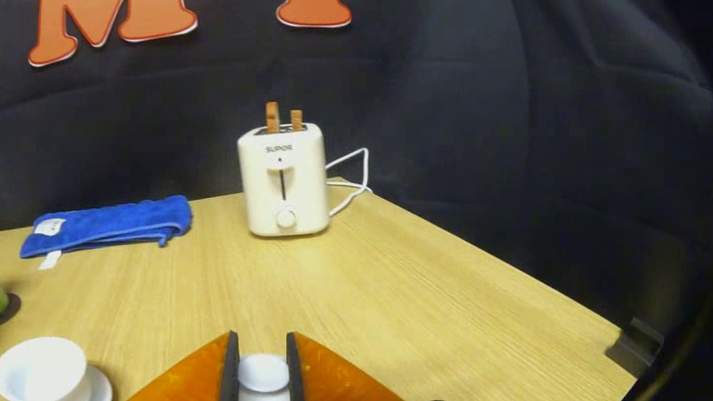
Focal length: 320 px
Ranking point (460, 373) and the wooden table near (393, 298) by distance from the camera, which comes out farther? wooden table near (393, 298)
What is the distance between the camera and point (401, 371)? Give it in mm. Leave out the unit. 213
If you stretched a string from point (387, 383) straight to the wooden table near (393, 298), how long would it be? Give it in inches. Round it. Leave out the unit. 5
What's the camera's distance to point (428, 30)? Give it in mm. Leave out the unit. 710
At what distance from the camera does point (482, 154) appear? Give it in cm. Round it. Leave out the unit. 75
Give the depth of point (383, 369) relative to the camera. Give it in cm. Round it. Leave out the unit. 22
